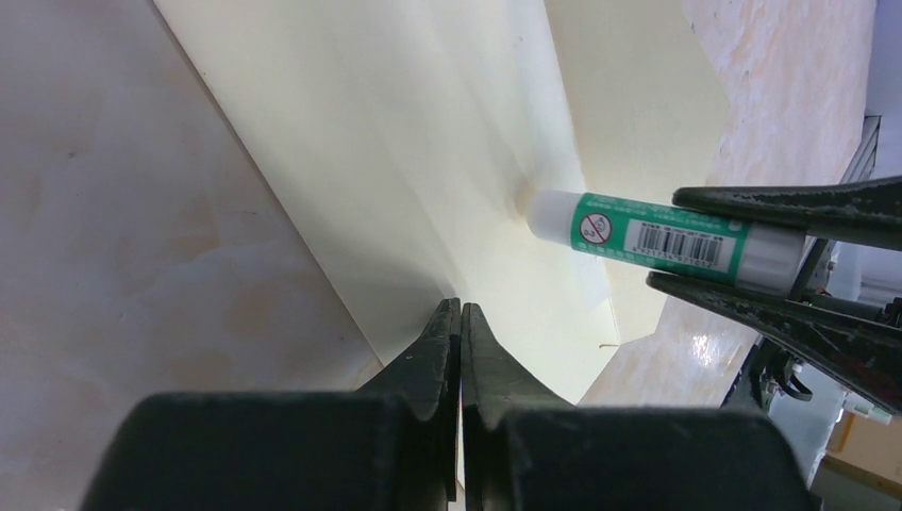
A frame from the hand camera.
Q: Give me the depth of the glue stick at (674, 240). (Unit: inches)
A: 5.0 inches.
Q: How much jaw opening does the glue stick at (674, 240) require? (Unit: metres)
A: 0.018 metres.
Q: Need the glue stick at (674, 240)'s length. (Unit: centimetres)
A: 7.7 centimetres.
